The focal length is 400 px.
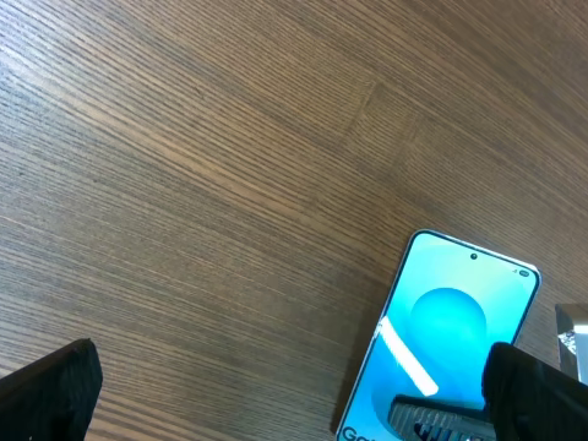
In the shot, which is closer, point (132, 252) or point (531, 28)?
point (132, 252)

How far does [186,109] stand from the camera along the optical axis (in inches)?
8.07

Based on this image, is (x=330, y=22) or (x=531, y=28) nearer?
(x=330, y=22)

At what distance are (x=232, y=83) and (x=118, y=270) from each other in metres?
0.113

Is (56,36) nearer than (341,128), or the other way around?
(56,36)

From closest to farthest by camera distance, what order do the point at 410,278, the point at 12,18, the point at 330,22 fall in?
the point at 12,18 → the point at 330,22 → the point at 410,278

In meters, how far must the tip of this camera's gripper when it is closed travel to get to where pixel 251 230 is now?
0.131

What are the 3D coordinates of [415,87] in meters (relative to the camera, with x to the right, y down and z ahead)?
(0.074, -0.081, 0.240)

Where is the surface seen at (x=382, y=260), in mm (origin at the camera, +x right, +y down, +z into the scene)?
(55, 25, 246)

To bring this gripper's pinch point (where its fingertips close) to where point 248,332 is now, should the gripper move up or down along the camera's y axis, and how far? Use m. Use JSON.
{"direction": "down", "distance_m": 0.030}

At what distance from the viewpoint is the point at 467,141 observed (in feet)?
0.833

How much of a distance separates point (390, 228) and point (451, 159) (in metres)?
0.060

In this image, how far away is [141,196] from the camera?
203 mm

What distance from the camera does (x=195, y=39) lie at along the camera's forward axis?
0.203m

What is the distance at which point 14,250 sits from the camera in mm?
190

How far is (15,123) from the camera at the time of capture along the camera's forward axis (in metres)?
0.185

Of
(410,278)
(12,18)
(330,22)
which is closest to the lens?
(12,18)

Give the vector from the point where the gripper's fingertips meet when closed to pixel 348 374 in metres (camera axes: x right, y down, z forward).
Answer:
(0.034, 0.062, 0.153)

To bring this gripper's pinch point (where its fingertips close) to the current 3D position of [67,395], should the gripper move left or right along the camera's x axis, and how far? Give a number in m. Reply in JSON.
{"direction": "left", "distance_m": 0.047}

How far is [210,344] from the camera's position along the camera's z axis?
0.727ft

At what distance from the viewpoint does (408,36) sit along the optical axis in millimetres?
235

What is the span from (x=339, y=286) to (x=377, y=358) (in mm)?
51

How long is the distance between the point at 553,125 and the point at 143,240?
10.89 inches

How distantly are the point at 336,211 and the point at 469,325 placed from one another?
0.364 feet

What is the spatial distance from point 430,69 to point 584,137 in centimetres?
13.6

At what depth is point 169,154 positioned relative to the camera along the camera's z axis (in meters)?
0.205

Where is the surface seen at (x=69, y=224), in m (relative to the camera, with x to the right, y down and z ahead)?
(-0.111, 0.002, 0.196)
